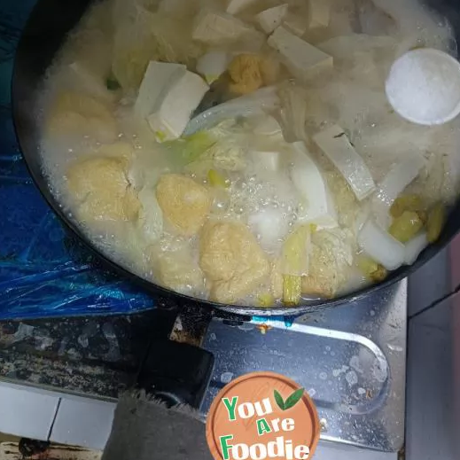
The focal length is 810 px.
(1) Guess how far the gas stove located at <329, 363> is from the lens. Round it.
Solution: 59 cm
(2) depth of the sliced white radish located at <311, 189>
Round it.
Solution: 54 cm
(3) So how far away from us is the tofu cube located at <176, 105> in this picture? Round it.
Solution: 54 cm
(4) What depth would a depth sensor at the camera report for the spot at <291, 23>? Round it.
Solution: 60 cm
(5) Estimate how far the napa cabbage piece located at <235, 109> lies from the gas stove located at <329, 363> in the physical scene. Round it.
Solution: 20 cm
(6) Depth reading at the napa cabbage piece located at <235, 109>? Round it.
Solution: 56 cm
(7) Where along the depth axis is the spot at <167, 152>, counting from the camera? Round it.
Solution: 56 cm
(8) What is the depth value of the spot at <128, 306>? Round it.
Solution: 59 cm
